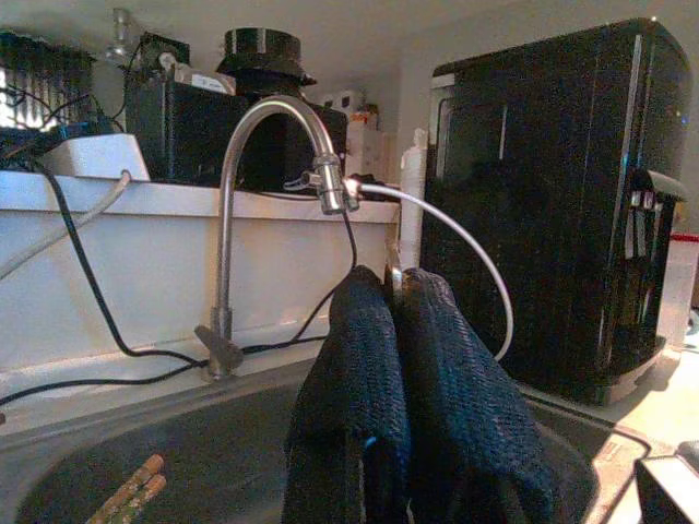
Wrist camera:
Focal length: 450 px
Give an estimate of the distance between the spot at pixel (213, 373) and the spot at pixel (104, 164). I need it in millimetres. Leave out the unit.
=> 269
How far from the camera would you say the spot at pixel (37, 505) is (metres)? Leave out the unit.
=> 0.344
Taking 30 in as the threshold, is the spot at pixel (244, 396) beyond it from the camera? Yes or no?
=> no
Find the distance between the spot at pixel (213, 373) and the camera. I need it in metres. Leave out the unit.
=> 0.544
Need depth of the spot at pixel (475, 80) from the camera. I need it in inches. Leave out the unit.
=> 24.1
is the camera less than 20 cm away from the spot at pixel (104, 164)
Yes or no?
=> no
